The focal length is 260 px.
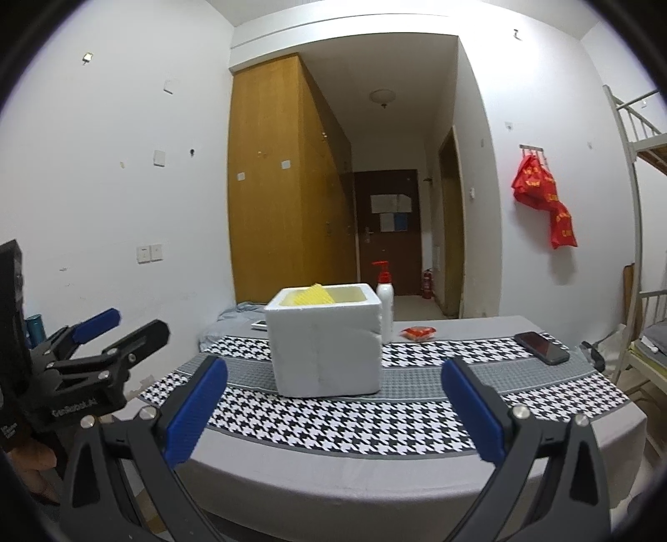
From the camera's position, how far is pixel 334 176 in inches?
103.16

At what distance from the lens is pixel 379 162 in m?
3.807

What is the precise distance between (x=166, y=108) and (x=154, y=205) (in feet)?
2.039

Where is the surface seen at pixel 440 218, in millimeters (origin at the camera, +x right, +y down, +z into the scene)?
(1362, -832, 2988)

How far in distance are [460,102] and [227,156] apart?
76.68 inches

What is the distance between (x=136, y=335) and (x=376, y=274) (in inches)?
162.38

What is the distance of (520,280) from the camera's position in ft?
4.235

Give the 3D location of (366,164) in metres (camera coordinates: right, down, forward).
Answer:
(0.529, -1.955, 3.860)

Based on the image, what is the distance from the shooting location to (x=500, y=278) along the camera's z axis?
135.4 cm

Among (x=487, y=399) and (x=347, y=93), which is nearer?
(x=487, y=399)

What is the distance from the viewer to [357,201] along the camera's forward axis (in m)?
4.011

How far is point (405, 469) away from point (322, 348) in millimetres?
219

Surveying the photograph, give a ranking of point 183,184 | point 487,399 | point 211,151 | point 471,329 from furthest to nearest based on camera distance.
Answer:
point 211,151, point 183,184, point 471,329, point 487,399

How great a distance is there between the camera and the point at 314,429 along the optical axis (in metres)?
0.325

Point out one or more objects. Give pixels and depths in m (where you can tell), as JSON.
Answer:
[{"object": "red packet", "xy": [418, 332], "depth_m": 0.606}, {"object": "white pump bottle", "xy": [386, 302]}, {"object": "black phone", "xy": [541, 347], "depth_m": 0.430}]

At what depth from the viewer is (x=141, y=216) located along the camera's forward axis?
0.988 metres

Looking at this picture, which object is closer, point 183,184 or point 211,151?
point 183,184

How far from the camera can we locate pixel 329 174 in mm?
2394
